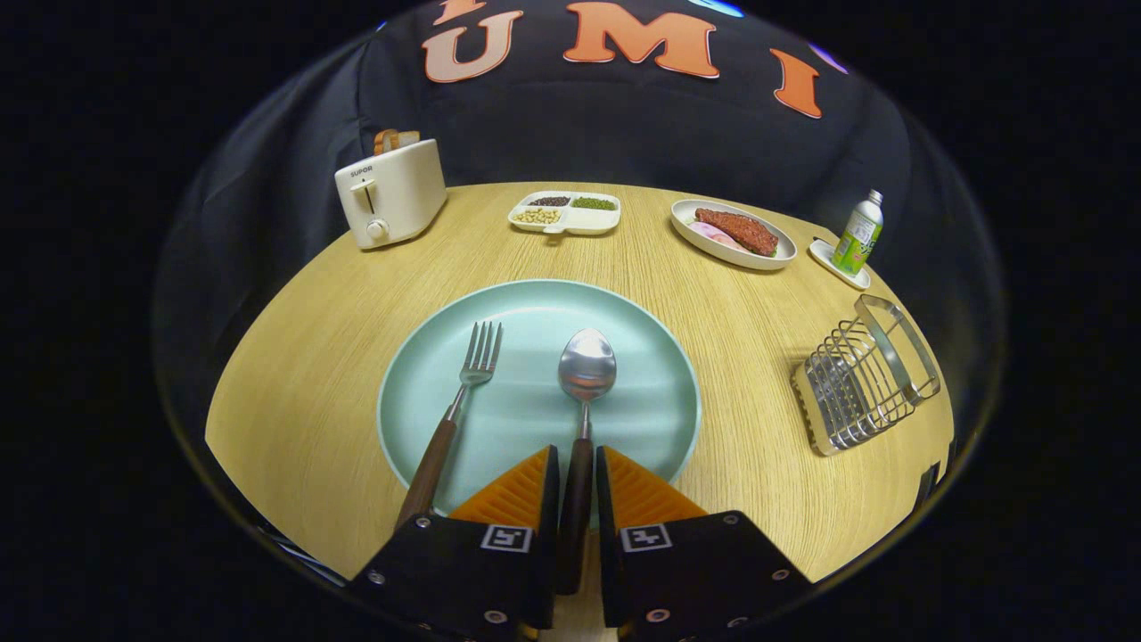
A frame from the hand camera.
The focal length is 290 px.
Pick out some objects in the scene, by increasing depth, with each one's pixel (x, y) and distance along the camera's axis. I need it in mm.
- light green plate: [651, 414]; 174 mm
- silver spoon: [586, 367]; 183 mm
- silver fork: [479, 366]; 197 mm
- white toaster: [386, 198]; 288 mm
- brown meat: [747, 232]; 348 mm
- white divided tray: [572, 220]; 364 mm
- white oval plate: [683, 210]; 401 mm

